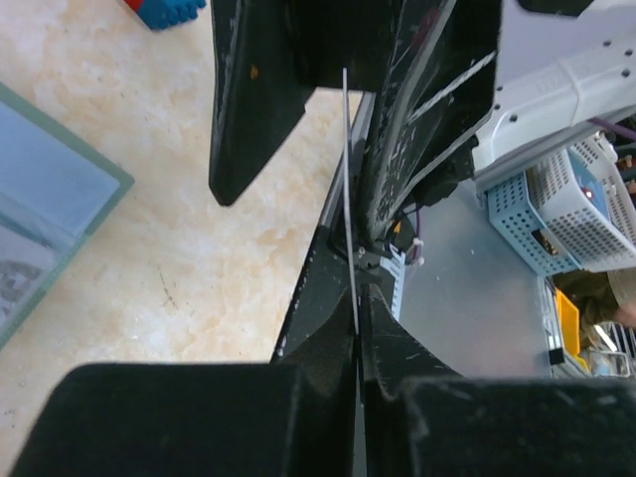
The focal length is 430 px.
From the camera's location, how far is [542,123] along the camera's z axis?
0.388 meters

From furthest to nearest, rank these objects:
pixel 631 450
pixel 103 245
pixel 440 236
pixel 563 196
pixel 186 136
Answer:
pixel 563 196 → pixel 440 236 → pixel 186 136 → pixel 103 245 → pixel 631 450

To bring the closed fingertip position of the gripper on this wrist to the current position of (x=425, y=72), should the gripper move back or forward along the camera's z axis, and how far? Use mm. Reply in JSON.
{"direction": "back", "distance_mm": 20}

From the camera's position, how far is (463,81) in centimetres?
15.4

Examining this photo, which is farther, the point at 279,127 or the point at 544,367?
the point at 544,367

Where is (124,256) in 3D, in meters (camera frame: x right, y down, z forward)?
(-0.129, 0.012, 0.302)

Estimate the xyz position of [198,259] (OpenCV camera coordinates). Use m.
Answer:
(-0.090, 0.016, 0.339)

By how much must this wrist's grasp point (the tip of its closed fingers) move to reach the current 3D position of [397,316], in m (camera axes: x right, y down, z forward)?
(0.073, 0.067, 0.323)

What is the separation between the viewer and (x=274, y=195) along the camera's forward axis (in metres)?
0.425

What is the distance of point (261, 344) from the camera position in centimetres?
34.6

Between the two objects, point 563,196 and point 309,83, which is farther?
point 563,196

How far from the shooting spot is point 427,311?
518 mm

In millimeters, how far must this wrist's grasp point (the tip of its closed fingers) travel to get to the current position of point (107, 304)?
199

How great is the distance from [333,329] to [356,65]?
12.1 cm

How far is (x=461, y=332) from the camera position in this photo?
1.815ft

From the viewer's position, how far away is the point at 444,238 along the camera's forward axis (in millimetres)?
627

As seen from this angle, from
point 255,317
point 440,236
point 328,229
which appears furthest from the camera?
point 440,236

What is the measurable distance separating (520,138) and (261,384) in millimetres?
430

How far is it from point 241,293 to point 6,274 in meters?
0.154

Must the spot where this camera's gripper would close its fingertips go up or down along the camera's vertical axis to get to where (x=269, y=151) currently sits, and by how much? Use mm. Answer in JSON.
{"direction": "up", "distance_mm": 53}

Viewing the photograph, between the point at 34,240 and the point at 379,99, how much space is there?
0.230 metres

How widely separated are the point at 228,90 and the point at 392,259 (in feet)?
1.278

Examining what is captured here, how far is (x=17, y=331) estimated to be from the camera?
24.6 cm

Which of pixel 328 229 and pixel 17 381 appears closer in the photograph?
pixel 17 381

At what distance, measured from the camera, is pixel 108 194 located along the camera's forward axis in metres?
0.312

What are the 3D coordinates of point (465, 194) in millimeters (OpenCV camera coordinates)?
(268, -80, 756)

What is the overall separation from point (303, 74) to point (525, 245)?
72.5cm
